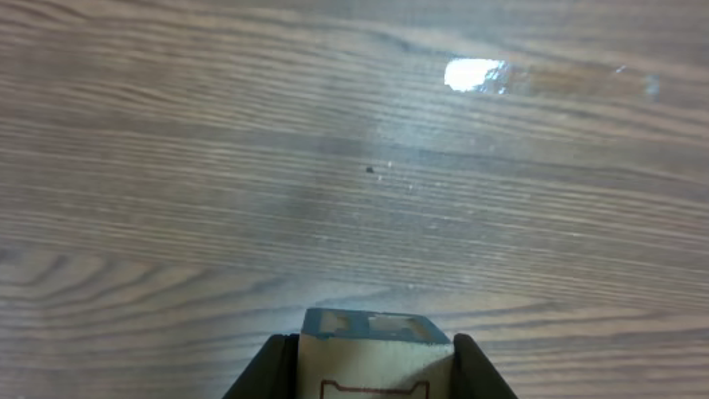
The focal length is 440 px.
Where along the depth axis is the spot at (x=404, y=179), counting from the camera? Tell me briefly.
It's 0.276 m away.
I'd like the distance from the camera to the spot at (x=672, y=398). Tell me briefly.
Around 0.293 m.
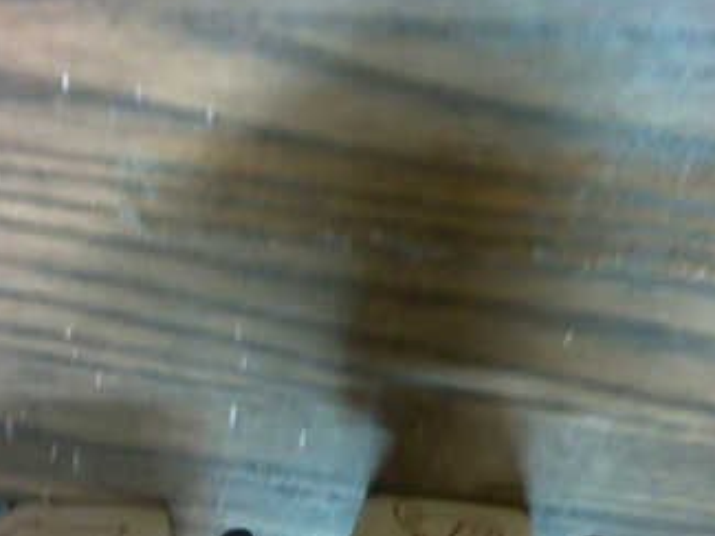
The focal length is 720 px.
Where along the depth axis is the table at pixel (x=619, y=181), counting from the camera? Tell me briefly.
It's 0.109 m away.
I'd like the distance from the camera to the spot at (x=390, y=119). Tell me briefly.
Around 0.114 m.
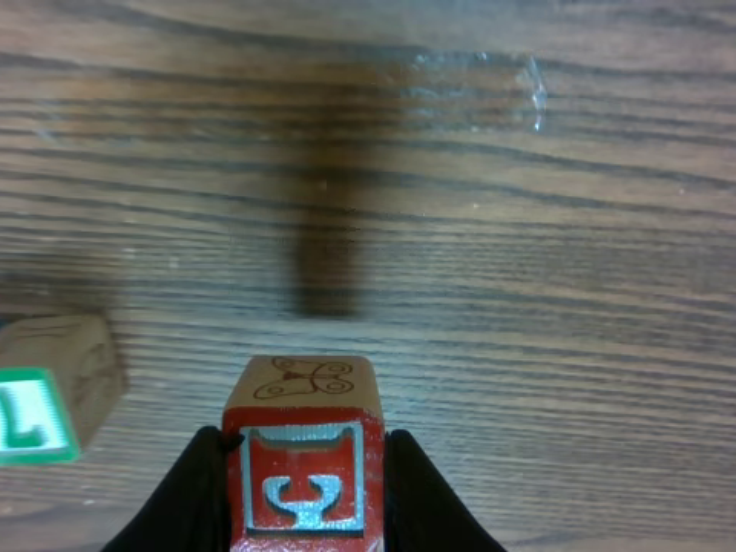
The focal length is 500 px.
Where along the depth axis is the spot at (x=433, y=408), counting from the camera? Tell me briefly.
It's 0.160 m away.
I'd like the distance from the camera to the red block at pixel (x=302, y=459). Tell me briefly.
Around 0.084 m.
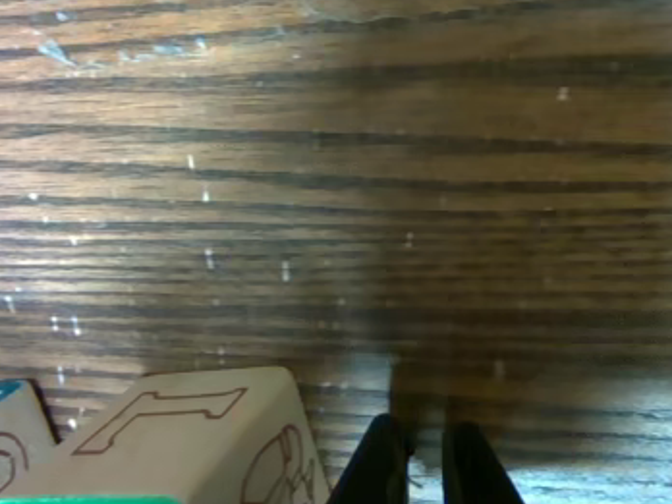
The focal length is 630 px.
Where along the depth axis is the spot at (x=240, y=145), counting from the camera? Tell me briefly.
It's 0.095 m away.
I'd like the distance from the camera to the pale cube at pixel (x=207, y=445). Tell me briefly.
Around 0.089 m.
